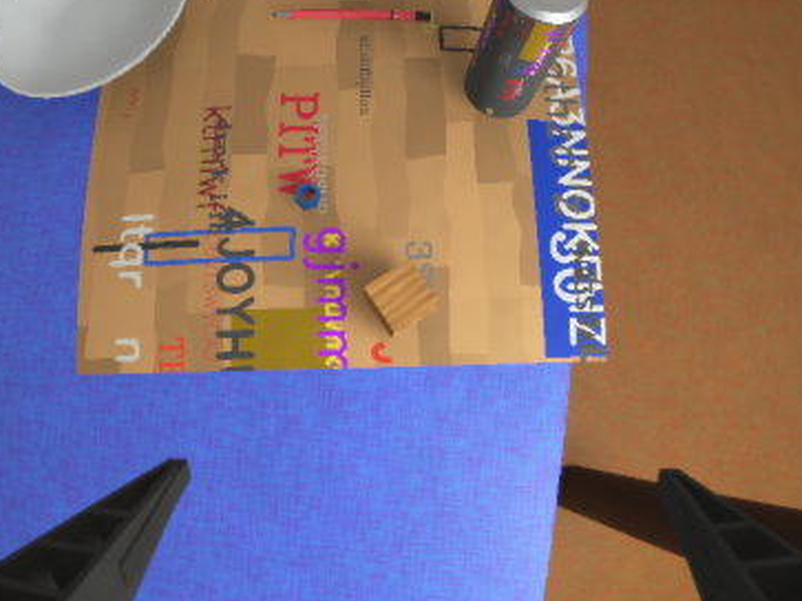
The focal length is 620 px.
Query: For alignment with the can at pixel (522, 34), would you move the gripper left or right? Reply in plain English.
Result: Right, I think.
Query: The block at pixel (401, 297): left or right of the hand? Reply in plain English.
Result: Left, no doubt.
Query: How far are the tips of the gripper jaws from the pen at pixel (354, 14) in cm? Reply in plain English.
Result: Something like 42.6 cm.
